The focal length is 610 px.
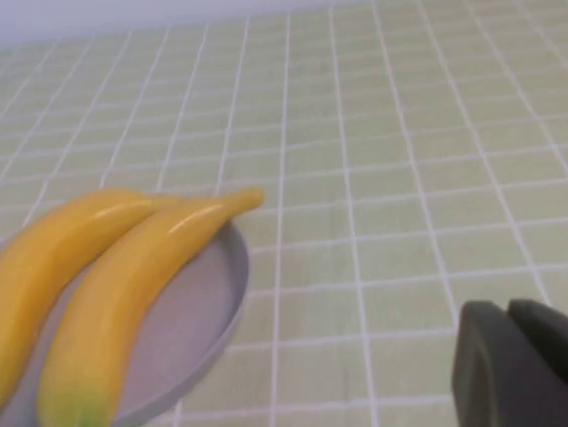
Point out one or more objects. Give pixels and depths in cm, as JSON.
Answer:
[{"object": "grey-blue plate", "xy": [199, 314], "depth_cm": 37.0}]

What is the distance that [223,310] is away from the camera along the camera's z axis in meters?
0.371

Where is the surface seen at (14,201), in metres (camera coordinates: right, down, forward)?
(-0.225, -0.010, 0.510)

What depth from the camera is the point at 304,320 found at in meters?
0.356

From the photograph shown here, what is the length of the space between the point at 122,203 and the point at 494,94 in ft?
1.112

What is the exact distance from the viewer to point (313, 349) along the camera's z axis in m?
0.337

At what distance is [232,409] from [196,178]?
0.233 metres

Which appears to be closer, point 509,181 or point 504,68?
point 509,181

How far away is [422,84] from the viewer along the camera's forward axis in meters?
0.585

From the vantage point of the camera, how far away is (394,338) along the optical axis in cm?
33.7

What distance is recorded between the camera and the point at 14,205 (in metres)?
0.505

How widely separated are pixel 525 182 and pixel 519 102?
121 mm

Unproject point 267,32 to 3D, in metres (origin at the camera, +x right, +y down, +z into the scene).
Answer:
(-0.019, -0.216, 0.743)

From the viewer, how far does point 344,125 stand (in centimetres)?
54.0

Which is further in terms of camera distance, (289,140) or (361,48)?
(361,48)

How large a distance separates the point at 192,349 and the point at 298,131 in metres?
0.254

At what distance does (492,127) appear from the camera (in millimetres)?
505

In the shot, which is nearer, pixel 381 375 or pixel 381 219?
pixel 381 375
